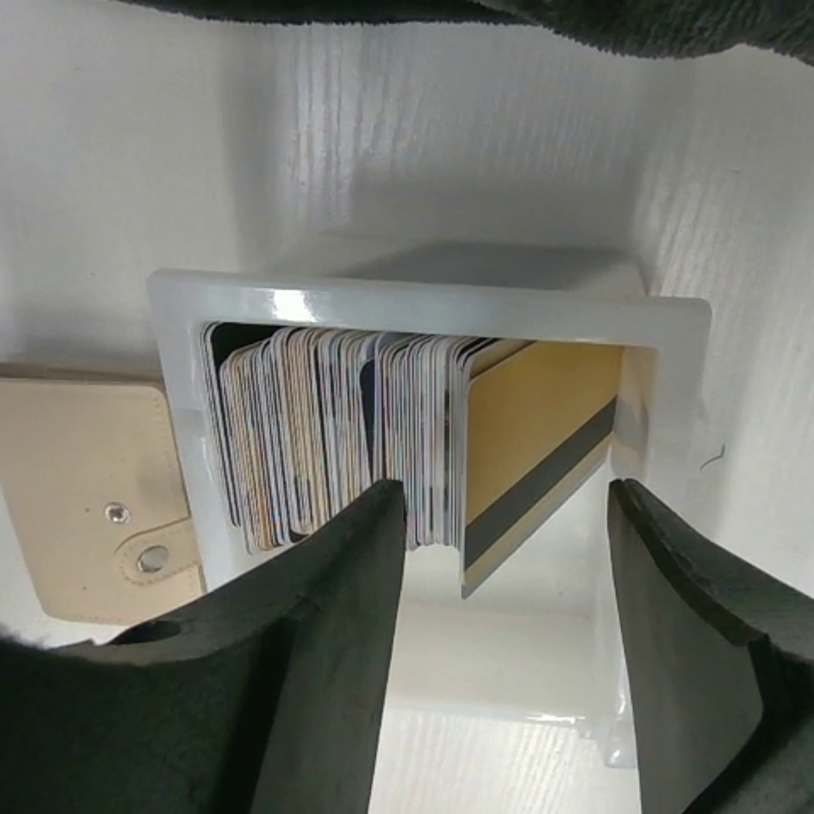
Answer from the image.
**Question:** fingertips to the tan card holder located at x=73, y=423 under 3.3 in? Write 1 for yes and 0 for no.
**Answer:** 0

